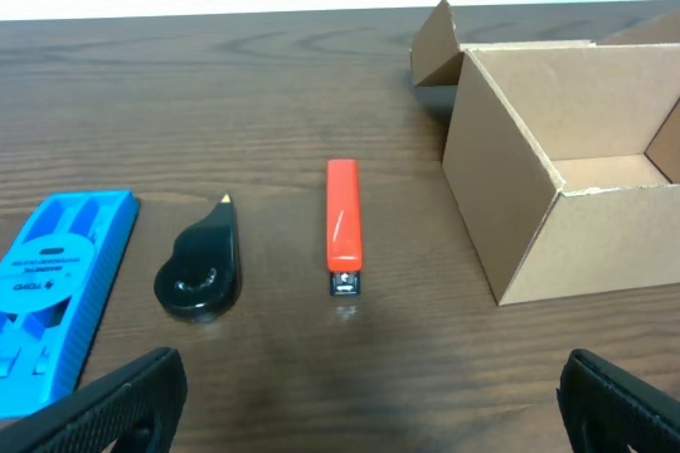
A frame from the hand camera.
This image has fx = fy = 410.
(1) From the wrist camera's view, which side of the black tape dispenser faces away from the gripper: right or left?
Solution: left
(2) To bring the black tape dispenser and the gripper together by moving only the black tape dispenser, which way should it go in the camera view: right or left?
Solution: right
